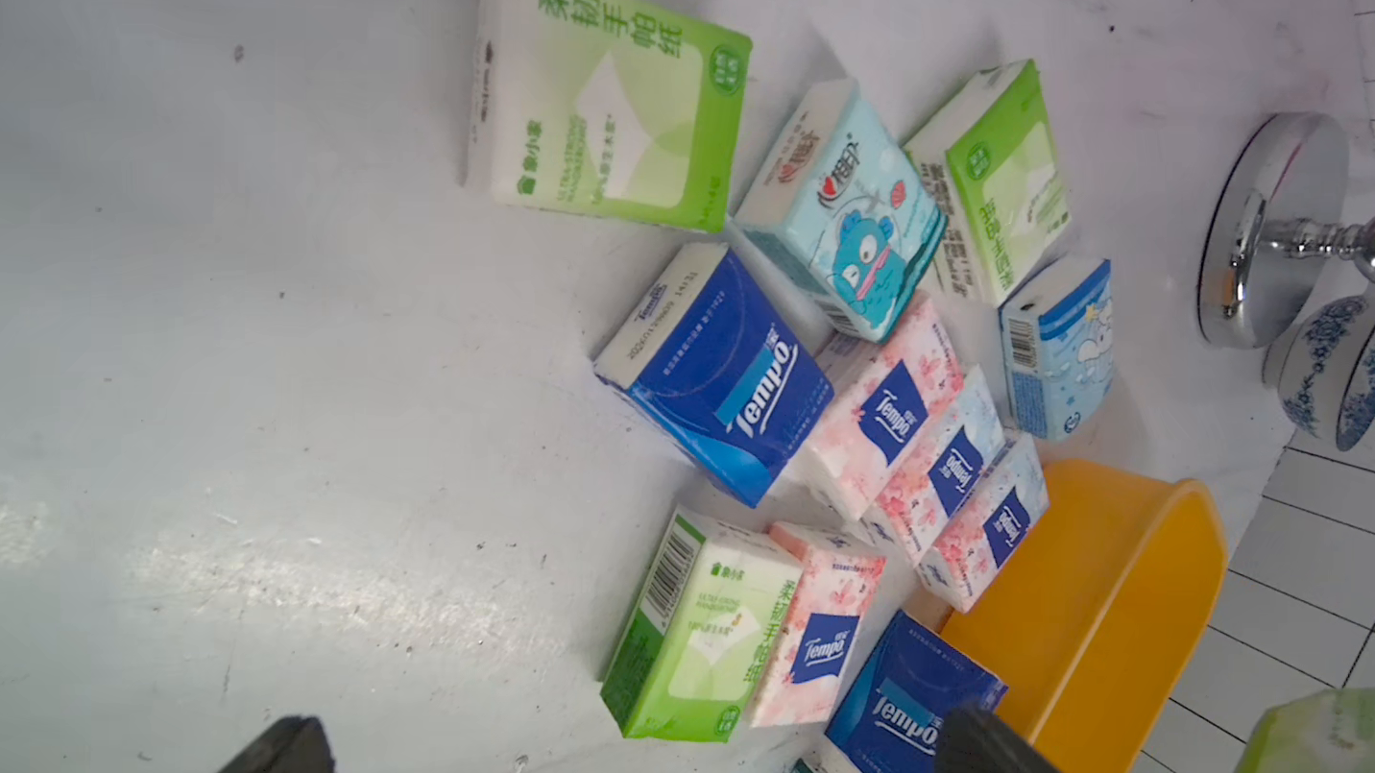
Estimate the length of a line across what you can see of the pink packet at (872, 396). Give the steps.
True span ~ 4.8 cm
Endpoints: (819, 354), (919, 433)
Span in the image = sqrt((919 - 819)**2 + (433 - 354)**2) = 127 px
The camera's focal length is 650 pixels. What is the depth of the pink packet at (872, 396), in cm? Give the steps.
Distance from the camera = focal length * true span / span in the image = 650 * 4.8 / 127 = 24.6 cm
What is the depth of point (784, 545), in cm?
25.9
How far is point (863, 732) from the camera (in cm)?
31.9
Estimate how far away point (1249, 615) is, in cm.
63.3
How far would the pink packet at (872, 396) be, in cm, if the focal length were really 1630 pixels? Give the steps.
Distance from the camera = focal length * true span / span in the image = 1630 * 4.8 / 127 = 61.6 cm
